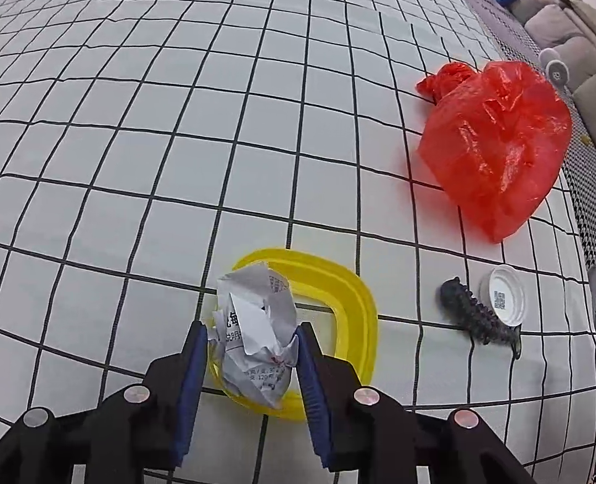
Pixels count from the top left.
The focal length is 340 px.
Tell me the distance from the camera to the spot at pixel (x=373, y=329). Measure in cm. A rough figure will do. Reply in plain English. It's 15 centimetres away.
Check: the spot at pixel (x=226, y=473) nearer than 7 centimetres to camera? No.
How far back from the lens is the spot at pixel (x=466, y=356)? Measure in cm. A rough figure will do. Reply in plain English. 17 centimetres or so.
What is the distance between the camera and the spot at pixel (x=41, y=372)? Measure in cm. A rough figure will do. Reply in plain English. Somewhere near 12 centimetres.
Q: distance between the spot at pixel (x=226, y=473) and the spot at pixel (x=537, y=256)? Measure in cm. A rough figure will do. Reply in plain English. About 26 centimetres.
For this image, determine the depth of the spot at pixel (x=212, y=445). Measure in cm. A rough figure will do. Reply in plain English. Around 13 centimetres.
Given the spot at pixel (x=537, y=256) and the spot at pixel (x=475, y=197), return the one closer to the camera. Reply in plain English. The spot at pixel (x=475, y=197) is in front.
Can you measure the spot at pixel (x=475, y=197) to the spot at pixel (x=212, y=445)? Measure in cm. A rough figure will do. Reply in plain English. roughly 19 centimetres
